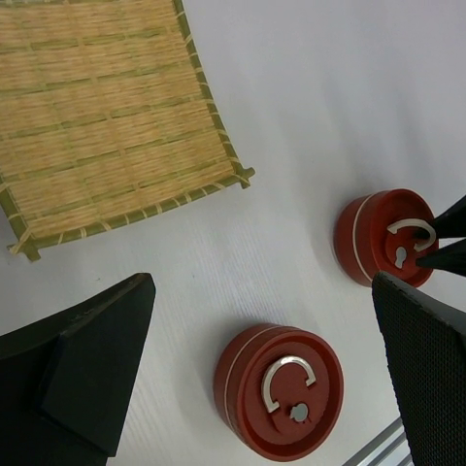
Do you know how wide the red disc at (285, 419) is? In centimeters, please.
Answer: 12.4 cm
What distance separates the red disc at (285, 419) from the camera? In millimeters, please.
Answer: 338 mm
